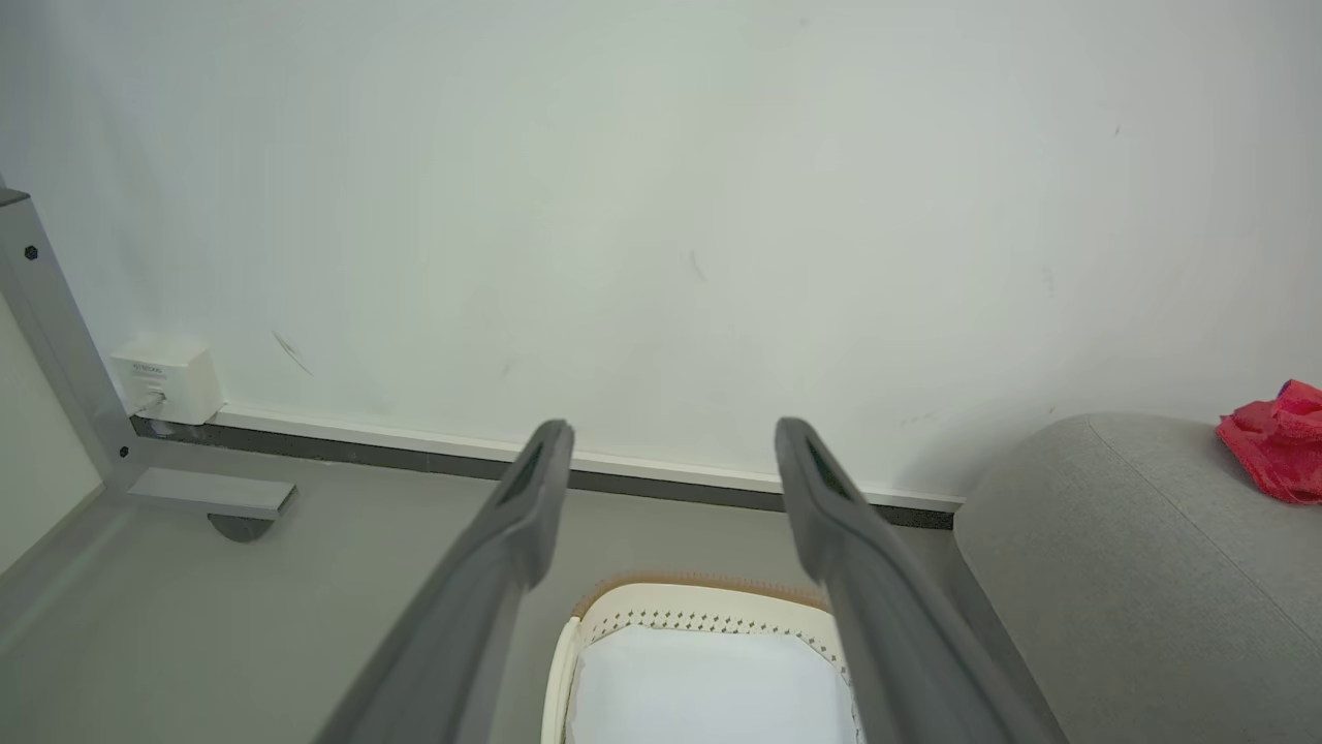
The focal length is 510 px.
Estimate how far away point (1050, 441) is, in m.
0.580
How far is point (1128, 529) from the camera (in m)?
0.467
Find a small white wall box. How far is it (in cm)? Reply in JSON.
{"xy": [166, 377], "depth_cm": 57.9}
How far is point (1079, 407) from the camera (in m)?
0.720
